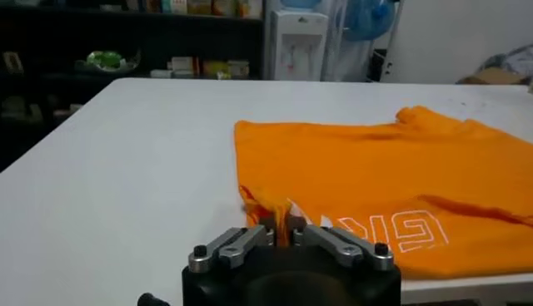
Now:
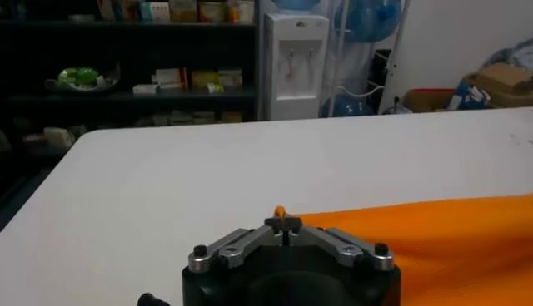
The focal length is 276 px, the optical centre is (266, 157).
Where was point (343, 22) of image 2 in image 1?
[342, 20]
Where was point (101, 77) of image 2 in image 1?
[123, 60]
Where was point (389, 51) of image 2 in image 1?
[385, 51]
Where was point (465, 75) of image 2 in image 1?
[462, 77]
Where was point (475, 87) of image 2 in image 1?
hidden
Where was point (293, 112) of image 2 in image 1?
hidden
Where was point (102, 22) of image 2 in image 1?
[127, 12]
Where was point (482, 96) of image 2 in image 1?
hidden
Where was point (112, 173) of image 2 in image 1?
[136, 101]
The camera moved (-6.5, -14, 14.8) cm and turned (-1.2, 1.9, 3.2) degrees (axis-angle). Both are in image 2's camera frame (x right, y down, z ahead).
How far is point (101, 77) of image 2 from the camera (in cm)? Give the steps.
Same point in image 1: (123, 60)
Lens distortion: small
Corrected for the turn = (123, 60) rotated by (1.2, -1.9, -3.2) degrees = (105, 60)
Shift in y = 60 - 77 = -17 px
Pixels from centre = 60 - 157 = -97 px
Depth = (focal length × move down - pixels from centre × move ahead) / shift = (276 × (-14) - (-97) × 14.8) / (-17) = (-3864 - (-1435.6)) / (-17) = -2428.4 / (-17) = 142.8 cm
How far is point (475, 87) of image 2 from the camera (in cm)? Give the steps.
Same point in image 1: hidden, so can't triangulate
Depth ≈ 181.2 cm
